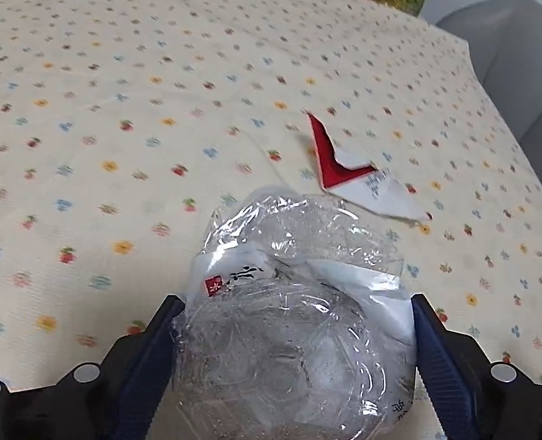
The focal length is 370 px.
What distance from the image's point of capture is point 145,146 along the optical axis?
0.620 ft

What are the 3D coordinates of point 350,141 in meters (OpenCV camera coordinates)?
(0.052, -0.052, 0.235)

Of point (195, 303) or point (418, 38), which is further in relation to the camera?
point (418, 38)

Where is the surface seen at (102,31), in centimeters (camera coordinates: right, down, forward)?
(-14.8, -15.9, 26.1)

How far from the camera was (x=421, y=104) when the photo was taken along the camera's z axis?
30.2 cm

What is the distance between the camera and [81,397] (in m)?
0.07

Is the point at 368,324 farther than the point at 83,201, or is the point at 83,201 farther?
the point at 83,201

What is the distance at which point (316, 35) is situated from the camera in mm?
344

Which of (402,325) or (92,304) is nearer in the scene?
(402,325)

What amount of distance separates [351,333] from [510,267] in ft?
0.53

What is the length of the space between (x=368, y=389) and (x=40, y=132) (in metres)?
0.20

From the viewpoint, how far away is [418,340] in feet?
0.33

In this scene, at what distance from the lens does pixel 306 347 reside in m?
0.10

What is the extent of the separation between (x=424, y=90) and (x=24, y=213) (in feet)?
1.15

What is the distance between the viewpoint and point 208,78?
0.24m

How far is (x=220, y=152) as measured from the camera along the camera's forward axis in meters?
0.20

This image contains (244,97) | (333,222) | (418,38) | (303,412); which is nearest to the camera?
(303,412)

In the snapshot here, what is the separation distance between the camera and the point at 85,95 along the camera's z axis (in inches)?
8.06

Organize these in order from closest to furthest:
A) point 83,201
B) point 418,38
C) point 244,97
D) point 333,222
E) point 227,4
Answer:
point 333,222
point 83,201
point 244,97
point 227,4
point 418,38

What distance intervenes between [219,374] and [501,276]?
0.600 feet

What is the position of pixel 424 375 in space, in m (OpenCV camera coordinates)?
(0.044, 0.046, 0.094)

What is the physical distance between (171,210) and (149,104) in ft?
0.28

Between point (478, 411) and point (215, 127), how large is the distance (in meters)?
0.19
